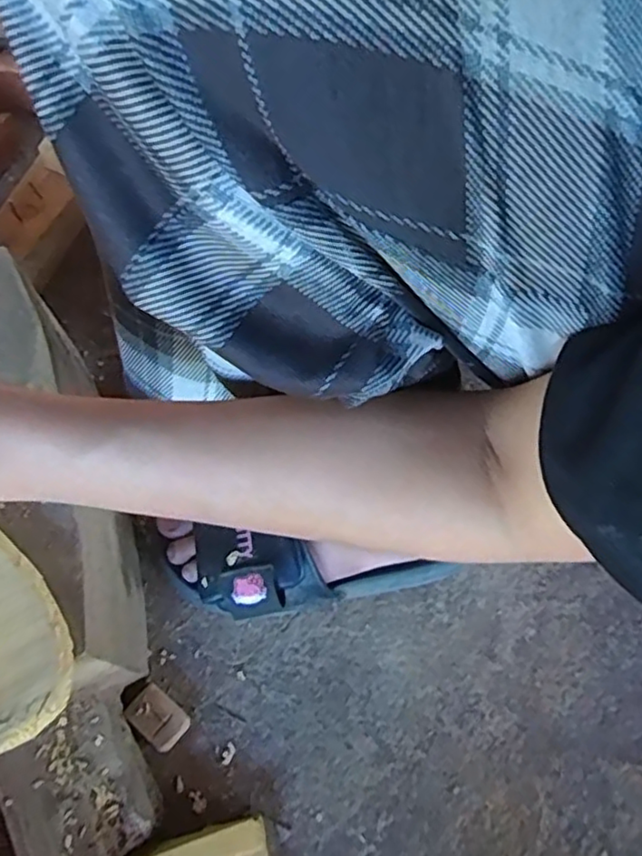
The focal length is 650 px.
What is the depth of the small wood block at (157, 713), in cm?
49.6
